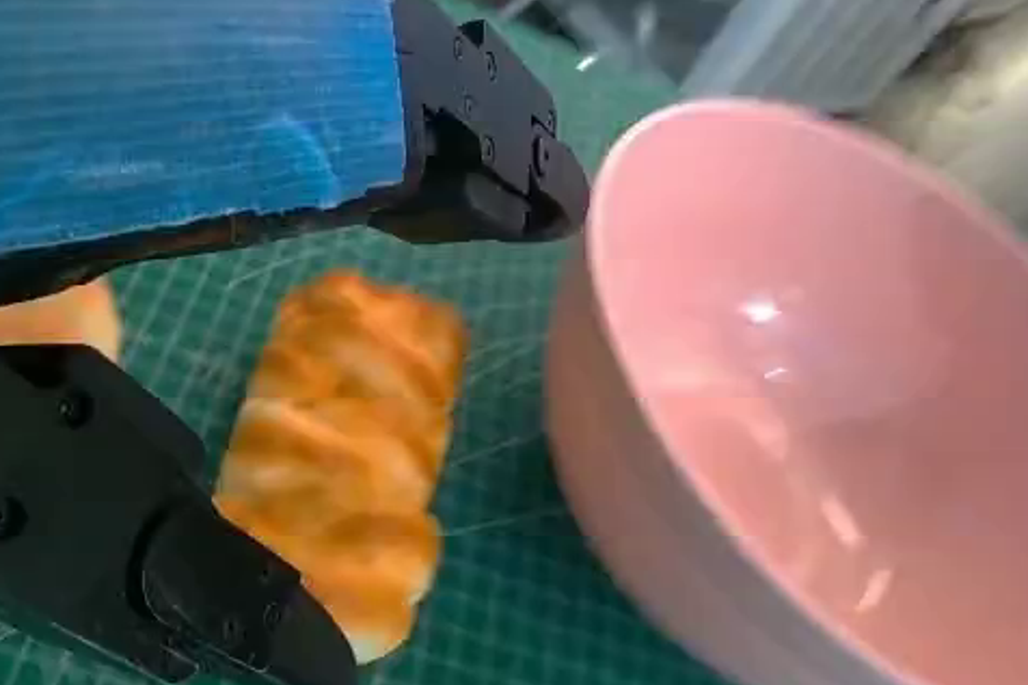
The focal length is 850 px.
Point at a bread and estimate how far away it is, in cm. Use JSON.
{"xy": [344, 446], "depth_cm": 21.4}
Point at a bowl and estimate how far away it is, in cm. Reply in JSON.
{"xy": [851, 437], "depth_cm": 31.7}
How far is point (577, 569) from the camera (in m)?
0.270
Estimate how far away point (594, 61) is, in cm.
45.0
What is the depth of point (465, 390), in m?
0.296
